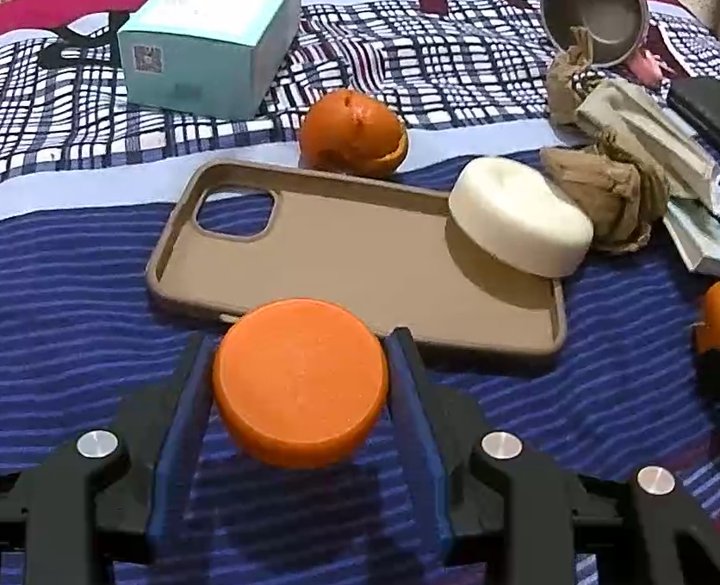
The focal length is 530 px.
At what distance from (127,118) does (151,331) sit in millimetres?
124

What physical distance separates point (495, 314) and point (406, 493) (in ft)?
0.247

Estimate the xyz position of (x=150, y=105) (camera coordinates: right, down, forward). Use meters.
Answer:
(-0.108, -0.096, 0.249)

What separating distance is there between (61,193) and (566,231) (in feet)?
0.675

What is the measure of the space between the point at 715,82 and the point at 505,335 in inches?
11.94

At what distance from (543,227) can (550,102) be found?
0.433 feet

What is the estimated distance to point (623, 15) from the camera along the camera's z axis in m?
0.298

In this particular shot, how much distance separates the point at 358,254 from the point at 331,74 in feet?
0.429

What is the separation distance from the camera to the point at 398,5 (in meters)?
0.343

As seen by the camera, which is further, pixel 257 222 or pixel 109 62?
pixel 109 62

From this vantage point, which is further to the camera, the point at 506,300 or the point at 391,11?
the point at 391,11

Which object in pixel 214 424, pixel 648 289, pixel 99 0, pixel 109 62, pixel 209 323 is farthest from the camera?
pixel 99 0

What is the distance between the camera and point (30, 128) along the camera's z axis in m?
0.226

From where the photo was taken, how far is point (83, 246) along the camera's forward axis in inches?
7.27

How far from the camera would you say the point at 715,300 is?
0.565ft

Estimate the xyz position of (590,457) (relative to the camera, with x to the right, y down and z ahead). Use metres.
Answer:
(0.075, 0.055, 0.157)

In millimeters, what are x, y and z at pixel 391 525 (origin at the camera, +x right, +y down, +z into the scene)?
(10, 67, 142)

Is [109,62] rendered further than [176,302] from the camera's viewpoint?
Yes

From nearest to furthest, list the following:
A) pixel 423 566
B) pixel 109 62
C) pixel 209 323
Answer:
pixel 423 566, pixel 209 323, pixel 109 62

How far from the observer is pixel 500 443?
0.264ft

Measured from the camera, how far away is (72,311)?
0.168m

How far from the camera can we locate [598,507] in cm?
7.3

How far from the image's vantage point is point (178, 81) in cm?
23.6
